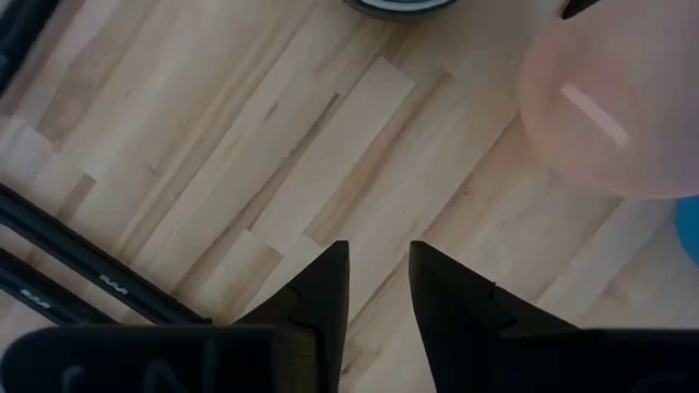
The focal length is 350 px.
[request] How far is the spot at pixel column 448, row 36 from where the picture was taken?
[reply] Roughly 12.7 inches
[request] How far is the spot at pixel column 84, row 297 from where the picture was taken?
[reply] Roughly 13.5 inches
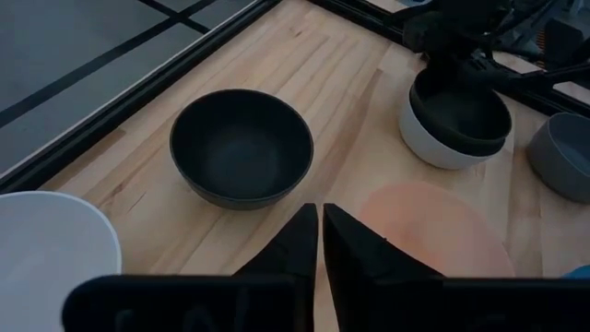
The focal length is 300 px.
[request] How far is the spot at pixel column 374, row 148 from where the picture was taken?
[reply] Roughly 17.8 inches
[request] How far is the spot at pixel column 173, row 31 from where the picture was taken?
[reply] Roughly 78.6 inches
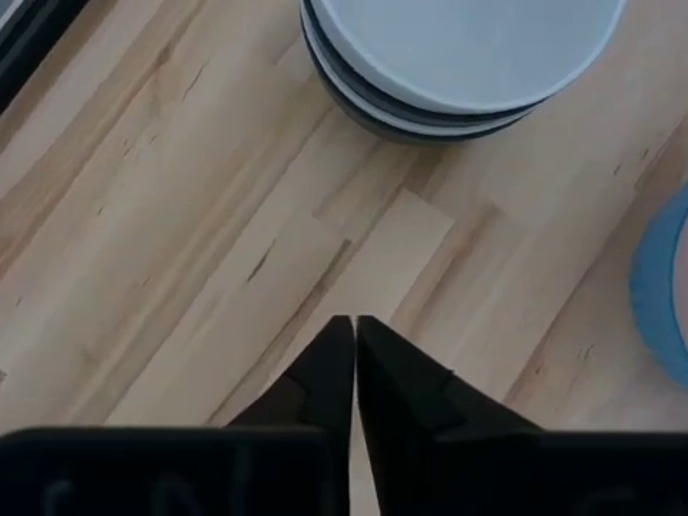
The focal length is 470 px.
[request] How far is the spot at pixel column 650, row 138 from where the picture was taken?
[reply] Roughly 13.2 inches
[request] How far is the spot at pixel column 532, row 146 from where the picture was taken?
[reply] Roughly 12.9 inches
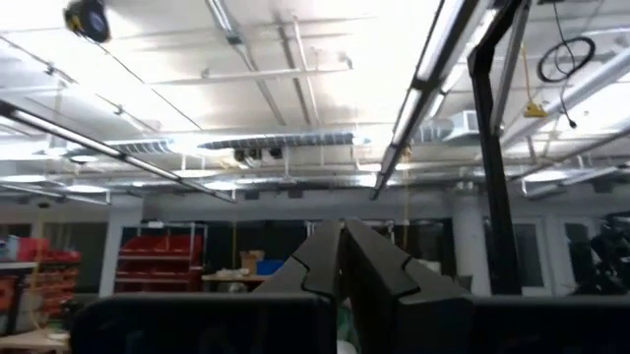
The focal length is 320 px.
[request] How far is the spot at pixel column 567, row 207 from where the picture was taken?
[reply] Roughly 192.8 inches
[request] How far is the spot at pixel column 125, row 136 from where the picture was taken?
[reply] Roughly 181.7 inches
